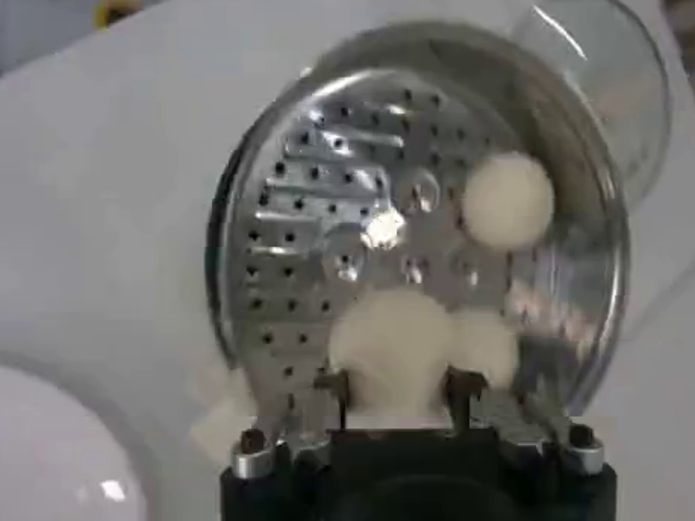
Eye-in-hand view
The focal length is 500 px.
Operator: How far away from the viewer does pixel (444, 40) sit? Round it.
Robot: In this image, the depth of pixel (444, 40) is roughly 31 centimetres.
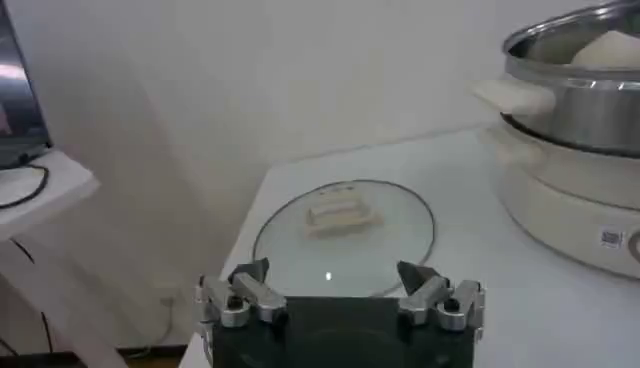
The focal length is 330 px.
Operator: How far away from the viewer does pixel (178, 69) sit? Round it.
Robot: In this image, the depth of pixel (178, 69) is roughly 71 centimetres.
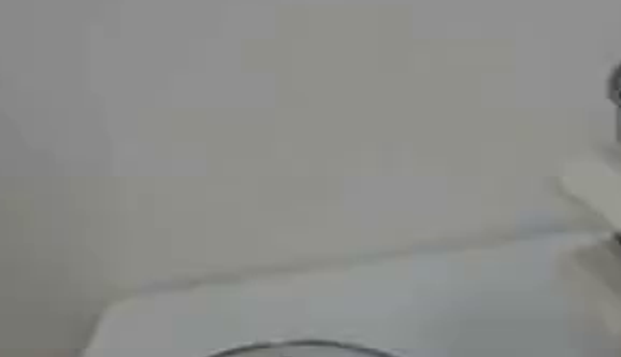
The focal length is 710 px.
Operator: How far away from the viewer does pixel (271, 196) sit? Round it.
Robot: In this image, the depth of pixel (271, 196) is roughly 72 centimetres.
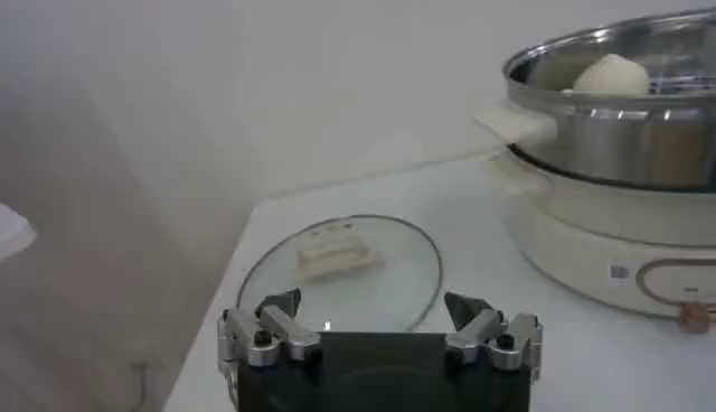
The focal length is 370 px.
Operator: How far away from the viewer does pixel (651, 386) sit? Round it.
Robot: In this image, the depth of pixel (651, 386) is roughly 30 centimetres.
